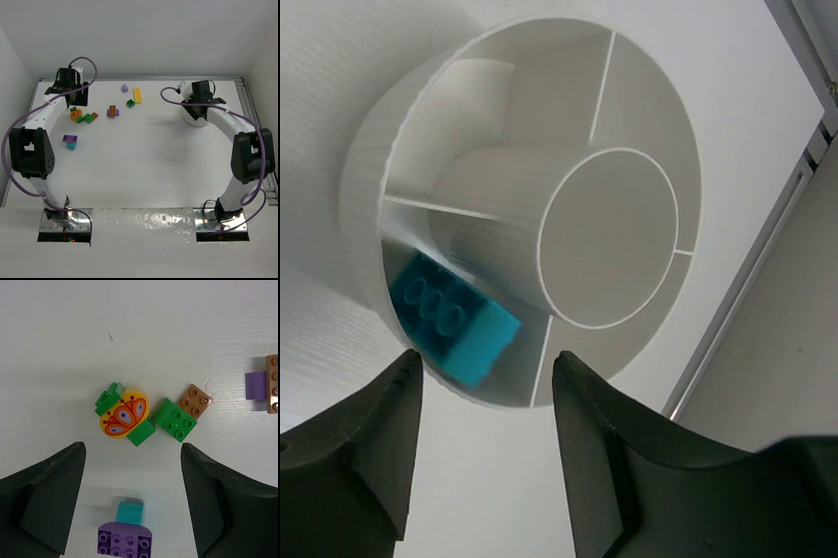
What's the distance from the claw tips to the white dish located at <370, 156>, in cm?
=> It's 8.0 cm.
how much to nudge the hand left or right for the teal brick located at <453, 320>
Use cm.
=> Roughly 1.4 cm to the left.
What forward advance puts the fingertips level with the teal brick located at <453, 320>, in cm?
=> Looks like 3.6 cm.
